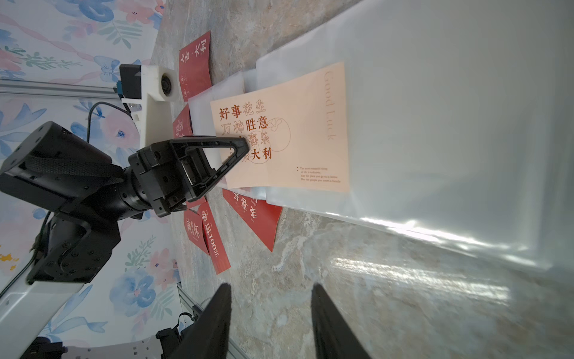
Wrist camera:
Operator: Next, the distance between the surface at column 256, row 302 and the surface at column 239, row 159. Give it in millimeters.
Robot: roughly 244 millimeters
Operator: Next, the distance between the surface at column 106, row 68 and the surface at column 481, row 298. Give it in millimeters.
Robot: roughly 927 millimeters
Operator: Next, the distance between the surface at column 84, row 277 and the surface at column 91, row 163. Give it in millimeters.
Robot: roughly 144 millimeters
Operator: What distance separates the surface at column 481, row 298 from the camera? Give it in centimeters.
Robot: 12.4 centimeters, roughly.
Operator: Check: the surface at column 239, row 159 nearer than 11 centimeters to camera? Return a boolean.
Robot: False
